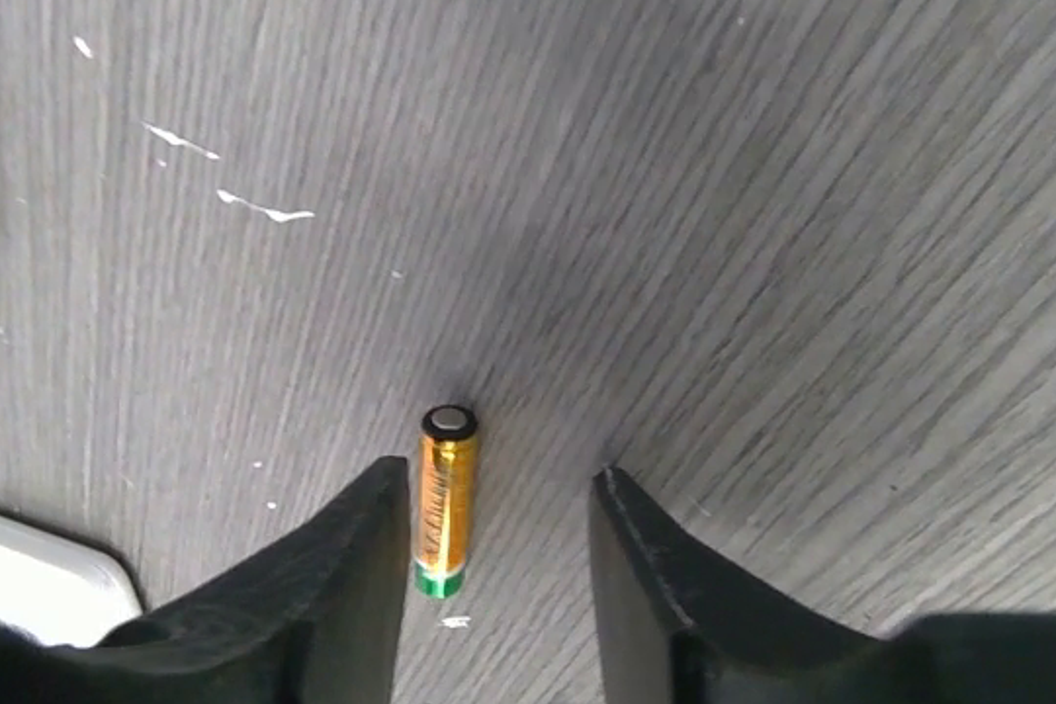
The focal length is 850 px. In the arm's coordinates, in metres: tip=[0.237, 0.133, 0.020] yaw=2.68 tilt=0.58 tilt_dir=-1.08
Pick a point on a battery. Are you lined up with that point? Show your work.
Battery: at (452, 421)
Spot straight below the gripper: (524, 462)
Gap right in the picture ≈ -0.013 m
Gap up in the picture ≈ 0.007 m
Picture right, in the arm's axes = (cos(yaw), sin(yaw)) = (cos(2.68), sin(2.68)) = (-0.895, 0.445)
Picture up, in the arm's axes = (-sin(yaw), cos(yaw)) = (-0.445, -0.895)
Move = gap right · picture right + gap up · picture up = -0.013 · (-0.895, 0.445) + 0.007 · (-0.445, -0.895) = (0.009, -0.012) m
Goal = tip + move = (0.237, 0.133) + (0.009, -0.012) = (0.246, 0.121) m
Distance to move = √(0.009² + (-0.012)²) = 0.015 m
Lined up (within 0.02 m)? 0.015 < 0.02, so yes
